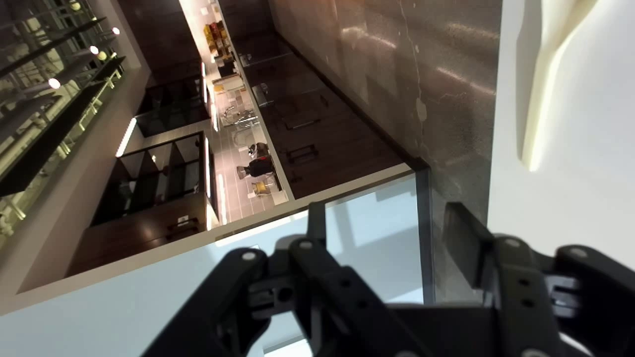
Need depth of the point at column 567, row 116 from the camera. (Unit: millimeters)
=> 221
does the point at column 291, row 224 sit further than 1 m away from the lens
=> Yes.
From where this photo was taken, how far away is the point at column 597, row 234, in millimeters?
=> 227
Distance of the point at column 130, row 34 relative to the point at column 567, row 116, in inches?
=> 294.2
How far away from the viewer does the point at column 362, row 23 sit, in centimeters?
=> 252.8
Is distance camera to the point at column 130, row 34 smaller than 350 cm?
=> No.
